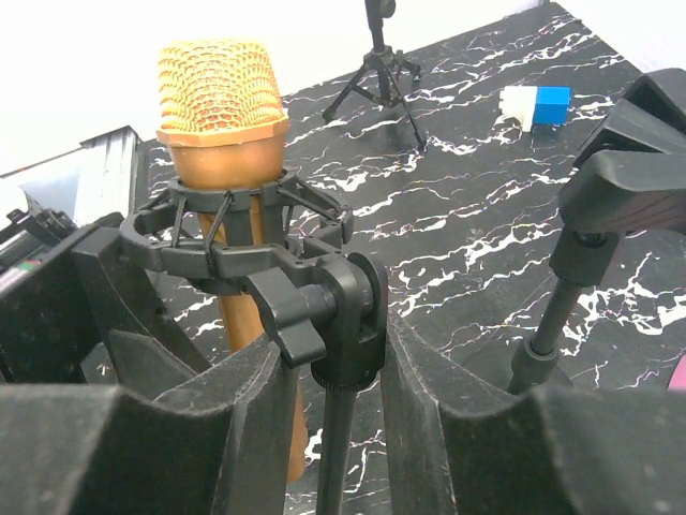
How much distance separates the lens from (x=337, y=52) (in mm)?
707

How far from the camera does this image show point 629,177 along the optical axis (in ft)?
0.352

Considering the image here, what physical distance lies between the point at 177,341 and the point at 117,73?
0.627 m

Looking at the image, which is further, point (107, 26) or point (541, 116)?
point (107, 26)

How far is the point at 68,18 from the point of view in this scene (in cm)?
57.3

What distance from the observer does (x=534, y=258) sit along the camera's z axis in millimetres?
441

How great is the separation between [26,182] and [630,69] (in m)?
0.955

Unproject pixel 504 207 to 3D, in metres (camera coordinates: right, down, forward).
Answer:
(0.185, -0.062, 0.483)

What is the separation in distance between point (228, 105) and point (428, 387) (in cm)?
11.5

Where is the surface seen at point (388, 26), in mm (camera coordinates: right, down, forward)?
(75, -391, 693)

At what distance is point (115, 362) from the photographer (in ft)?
0.621

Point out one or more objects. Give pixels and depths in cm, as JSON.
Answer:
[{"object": "gold microphone", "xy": [220, 107], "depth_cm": 14.3}]

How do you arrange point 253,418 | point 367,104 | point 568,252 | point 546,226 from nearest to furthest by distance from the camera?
1. point 253,418
2. point 568,252
3. point 546,226
4. point 367,104

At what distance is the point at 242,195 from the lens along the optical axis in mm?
150

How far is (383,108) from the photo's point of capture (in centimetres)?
62.0

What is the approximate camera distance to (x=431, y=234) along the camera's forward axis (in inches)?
19.07

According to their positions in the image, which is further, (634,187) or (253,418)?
(634,187)

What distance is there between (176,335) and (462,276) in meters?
0.329
